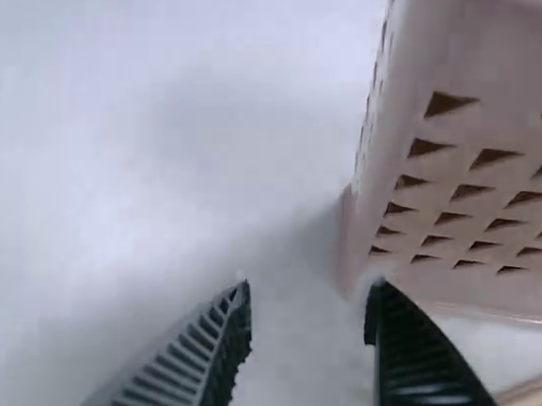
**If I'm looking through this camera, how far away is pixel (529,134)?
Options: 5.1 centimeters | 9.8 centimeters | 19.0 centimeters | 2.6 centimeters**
9.8 centimeters

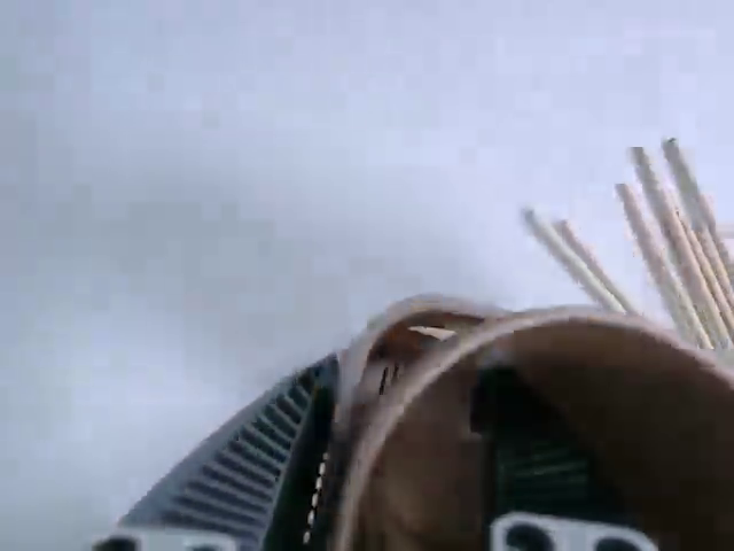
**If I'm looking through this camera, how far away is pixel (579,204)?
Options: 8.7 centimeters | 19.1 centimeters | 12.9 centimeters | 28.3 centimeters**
28.3 centimeters

